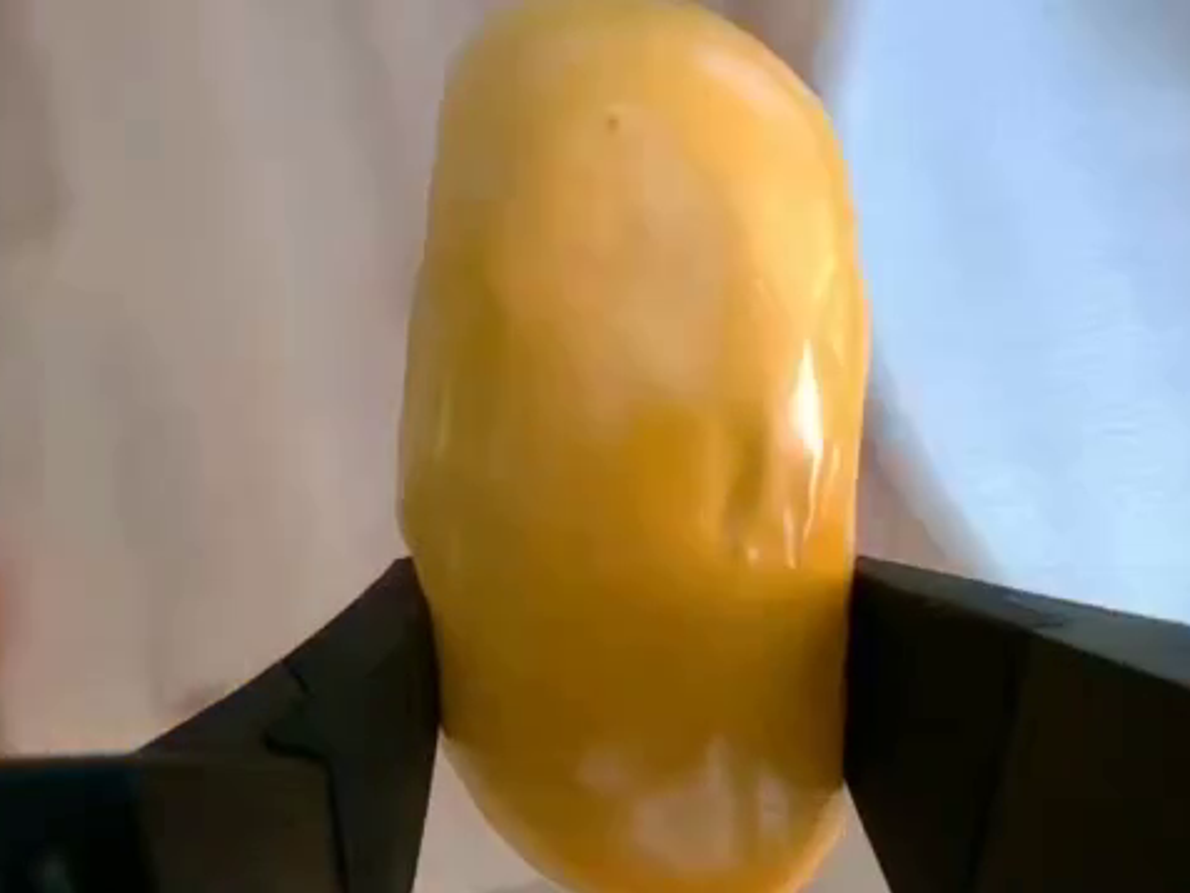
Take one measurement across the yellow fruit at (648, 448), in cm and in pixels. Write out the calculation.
Actual size: about 5.1 cm
Opposite edges: (402, 434), (857, 461)
Apparent size = sqrt((857 - 402)^2 + (461 - 434)^2) = 456 px
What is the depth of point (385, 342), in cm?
21.2
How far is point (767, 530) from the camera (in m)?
0.084
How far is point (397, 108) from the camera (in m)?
0.221
